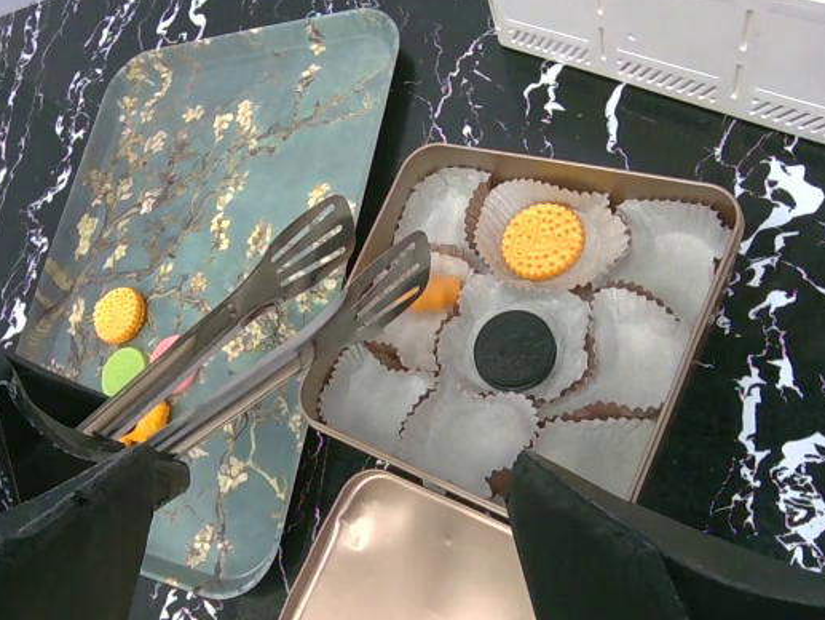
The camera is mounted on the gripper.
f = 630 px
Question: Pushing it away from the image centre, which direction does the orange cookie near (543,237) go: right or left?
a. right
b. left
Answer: a.

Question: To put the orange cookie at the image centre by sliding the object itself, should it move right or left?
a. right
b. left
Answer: b.

